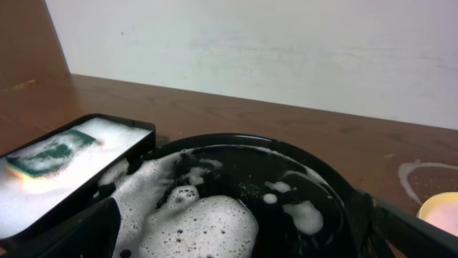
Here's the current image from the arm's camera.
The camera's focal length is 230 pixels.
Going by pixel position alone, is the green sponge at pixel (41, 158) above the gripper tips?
yes
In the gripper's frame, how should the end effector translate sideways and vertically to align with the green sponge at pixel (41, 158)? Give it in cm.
left by 29.1 cm, then down by 12.2 cm
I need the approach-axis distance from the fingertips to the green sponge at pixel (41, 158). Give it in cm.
23.3 cm
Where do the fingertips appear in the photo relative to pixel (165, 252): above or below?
above
